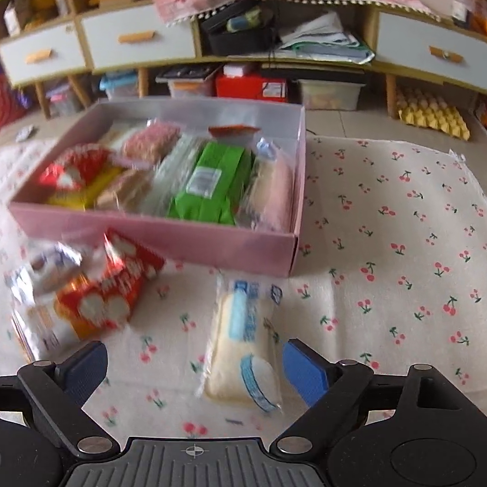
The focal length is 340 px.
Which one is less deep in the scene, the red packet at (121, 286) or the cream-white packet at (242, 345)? the cream-white packet
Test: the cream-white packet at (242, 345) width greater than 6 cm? nope
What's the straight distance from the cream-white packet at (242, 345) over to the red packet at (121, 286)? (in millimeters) 95 mm
